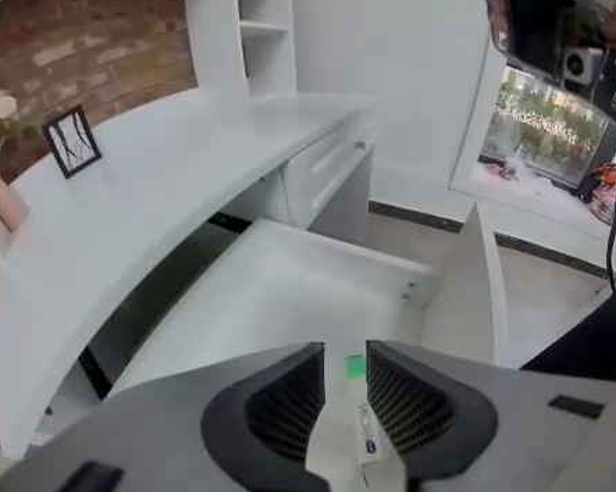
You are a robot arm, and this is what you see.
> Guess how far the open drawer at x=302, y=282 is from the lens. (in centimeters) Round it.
34 centimetres.
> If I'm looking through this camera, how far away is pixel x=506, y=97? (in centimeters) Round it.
55 centimetres.
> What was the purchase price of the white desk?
The photo cannot tell.
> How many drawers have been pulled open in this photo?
One drawer.
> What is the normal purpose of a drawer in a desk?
A drawer is normally used for storing items.
